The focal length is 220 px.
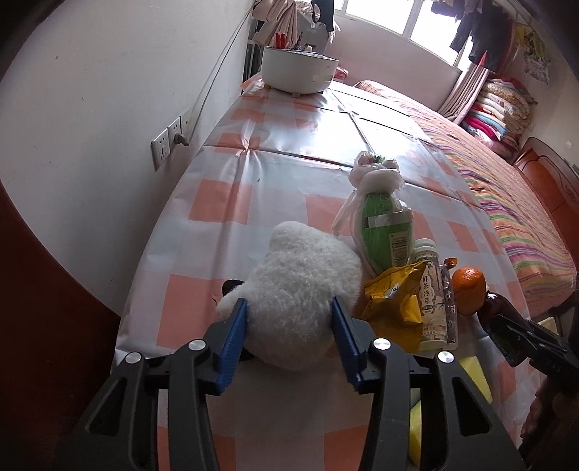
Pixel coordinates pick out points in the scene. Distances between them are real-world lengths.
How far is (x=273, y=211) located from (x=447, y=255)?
218 millimetres

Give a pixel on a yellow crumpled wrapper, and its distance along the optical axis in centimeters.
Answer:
(394, 297), 12.6 centimeters

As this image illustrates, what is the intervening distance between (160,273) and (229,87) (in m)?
1.18

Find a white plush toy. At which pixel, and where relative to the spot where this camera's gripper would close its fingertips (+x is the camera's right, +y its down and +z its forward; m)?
(300, 283), offset (0.006, -0.016, -0.016)

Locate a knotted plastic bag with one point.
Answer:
[379, 225]

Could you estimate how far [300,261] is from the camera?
123mm

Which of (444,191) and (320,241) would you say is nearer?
(320,241)

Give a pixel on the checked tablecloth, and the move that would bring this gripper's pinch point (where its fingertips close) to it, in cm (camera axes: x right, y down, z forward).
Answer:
(289, 152), offset (0.1, -15.9, 14.8)

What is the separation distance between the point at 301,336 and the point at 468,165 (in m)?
0.74

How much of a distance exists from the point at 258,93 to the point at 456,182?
49.4 centimetres

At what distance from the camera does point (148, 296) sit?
136 millimetres

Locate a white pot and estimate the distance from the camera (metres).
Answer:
[296,69], 0.389 metres

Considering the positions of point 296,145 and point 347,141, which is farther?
point 347,141

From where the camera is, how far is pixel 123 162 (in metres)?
0.34

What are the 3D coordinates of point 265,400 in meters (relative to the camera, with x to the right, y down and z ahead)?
(-0.015, 0.096, 0.114)

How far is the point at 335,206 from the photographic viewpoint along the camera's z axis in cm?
23.1

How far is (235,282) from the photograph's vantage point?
0.507 feet

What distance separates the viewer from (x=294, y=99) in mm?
438

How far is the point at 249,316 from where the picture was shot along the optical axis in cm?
10.7

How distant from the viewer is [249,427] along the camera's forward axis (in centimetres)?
10.1

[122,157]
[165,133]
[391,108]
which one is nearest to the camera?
[122,157]

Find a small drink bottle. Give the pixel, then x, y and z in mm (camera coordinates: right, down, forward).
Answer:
(432, 290), at (121, 37, 157)

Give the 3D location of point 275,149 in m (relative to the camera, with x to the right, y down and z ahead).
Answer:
(-0.019, -0.128, 0.276)
